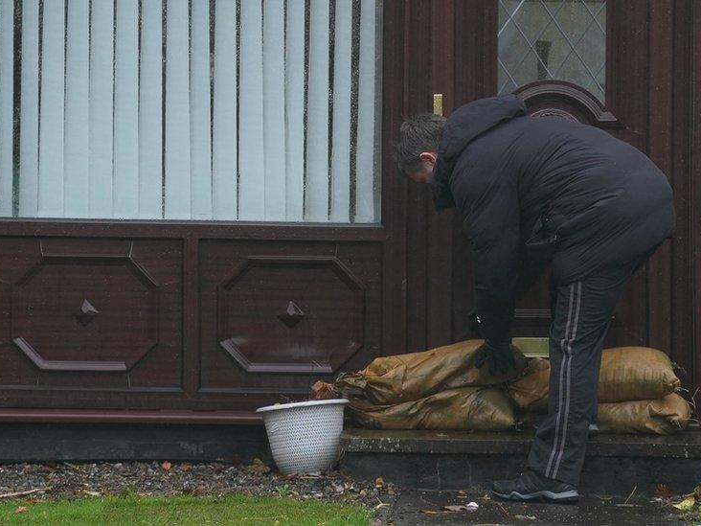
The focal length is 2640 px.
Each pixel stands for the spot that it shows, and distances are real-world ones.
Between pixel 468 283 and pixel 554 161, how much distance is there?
2031 mm

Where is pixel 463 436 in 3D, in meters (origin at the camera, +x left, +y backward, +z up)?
(-0.50, -11.57, -0.76)

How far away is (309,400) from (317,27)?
6.87ft

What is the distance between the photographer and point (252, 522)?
32.8 ft

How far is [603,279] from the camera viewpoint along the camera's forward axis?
35.1 ft

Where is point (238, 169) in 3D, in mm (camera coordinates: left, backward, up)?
(553, -13077, 465)

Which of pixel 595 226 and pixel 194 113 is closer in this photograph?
pixel 595 226

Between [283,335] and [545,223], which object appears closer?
[545,223]

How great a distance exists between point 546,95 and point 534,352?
4.00 feet

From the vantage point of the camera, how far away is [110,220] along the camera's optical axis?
42.6 feet

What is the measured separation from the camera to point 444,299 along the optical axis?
1267 cm

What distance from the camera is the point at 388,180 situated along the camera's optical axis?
41.9 ft

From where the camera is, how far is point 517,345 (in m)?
12.5

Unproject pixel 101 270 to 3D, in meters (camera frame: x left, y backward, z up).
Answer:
(1.22, -12.87, -0.04)

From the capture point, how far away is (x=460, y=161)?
10840 millimetres

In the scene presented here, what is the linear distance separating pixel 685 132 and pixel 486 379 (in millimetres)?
1644

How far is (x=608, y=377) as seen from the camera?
1152 centimetres

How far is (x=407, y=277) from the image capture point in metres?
12.8

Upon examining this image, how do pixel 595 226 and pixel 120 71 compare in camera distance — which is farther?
pixel 120 71

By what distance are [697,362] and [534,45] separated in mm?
1699

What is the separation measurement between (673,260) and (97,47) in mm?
3003
